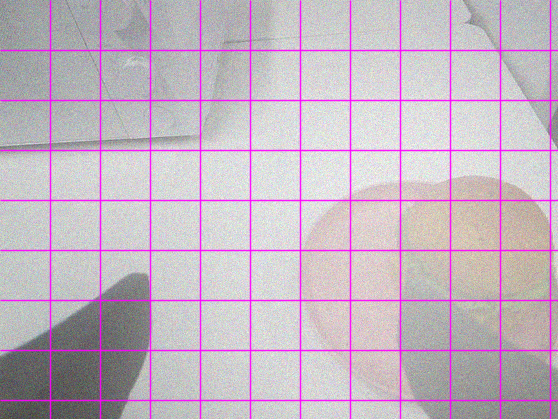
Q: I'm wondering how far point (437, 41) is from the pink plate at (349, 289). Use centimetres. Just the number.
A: 42.9
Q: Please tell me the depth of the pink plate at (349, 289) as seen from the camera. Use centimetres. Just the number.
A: 37.9
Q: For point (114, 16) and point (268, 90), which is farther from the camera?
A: point (268, 90)
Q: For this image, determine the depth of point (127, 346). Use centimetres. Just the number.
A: 9.9
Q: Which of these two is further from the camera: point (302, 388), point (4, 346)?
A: point (4, 346)
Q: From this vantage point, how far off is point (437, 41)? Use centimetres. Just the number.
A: 63.3
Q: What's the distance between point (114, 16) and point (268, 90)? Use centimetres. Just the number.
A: 23.8
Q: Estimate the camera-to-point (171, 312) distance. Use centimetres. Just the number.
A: 39.1
